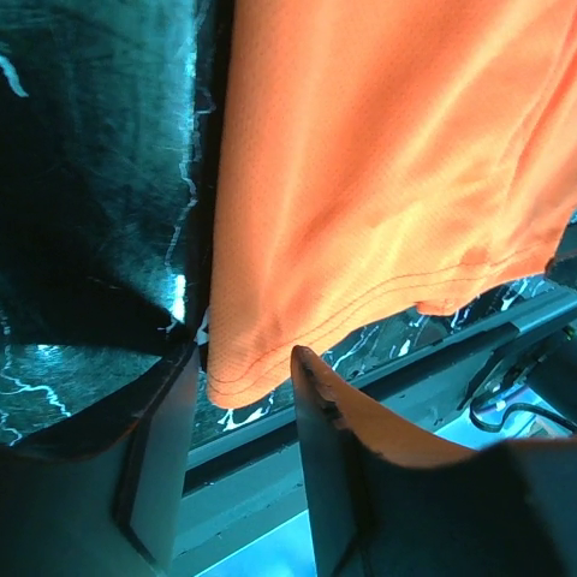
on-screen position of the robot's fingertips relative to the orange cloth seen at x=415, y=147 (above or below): below
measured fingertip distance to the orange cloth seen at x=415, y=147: 8 cm
